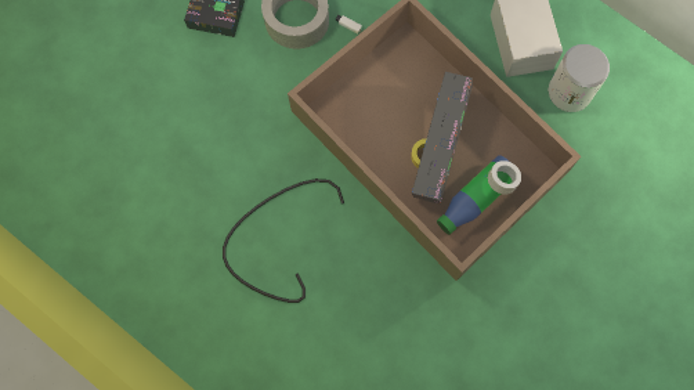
Estimate how far from the lens the box located at (443, 137) is. (Unit: m) Tell me briefly.
Depth: 1.23 m.
Estimate how far from the lens the can located at (578, 78) is. (Unit: m) Tell me briefly.
Depth: 1.21 m.
Estimate how far from the lens the bottle located at (472, 199) is. (Unit: m) Tell me briefly.
Depth: 1.22 m.
Estimate how far from the lens the point at (477, 191) is. (Unit: m) Tell me briefly.
Depth: 1.22 m.
